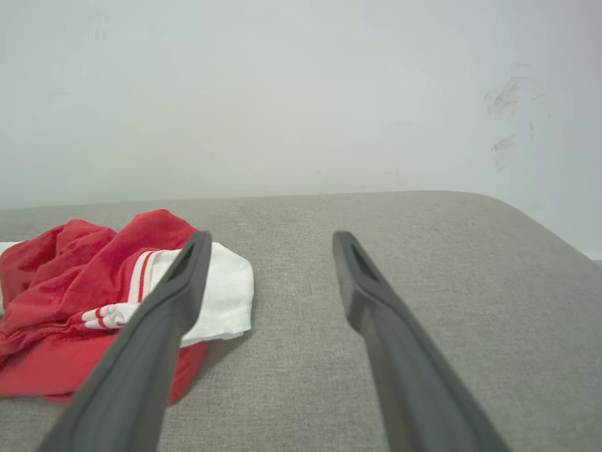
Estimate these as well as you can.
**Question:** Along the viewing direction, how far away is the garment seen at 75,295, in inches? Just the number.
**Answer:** 7.5

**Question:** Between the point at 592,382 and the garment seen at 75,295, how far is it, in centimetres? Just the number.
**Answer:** 35.9

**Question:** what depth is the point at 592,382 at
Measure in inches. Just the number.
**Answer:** 8.7

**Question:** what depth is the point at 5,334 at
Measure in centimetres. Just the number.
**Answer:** 17.4

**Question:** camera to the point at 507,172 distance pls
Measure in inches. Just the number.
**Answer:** 26.6

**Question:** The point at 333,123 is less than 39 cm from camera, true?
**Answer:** nope

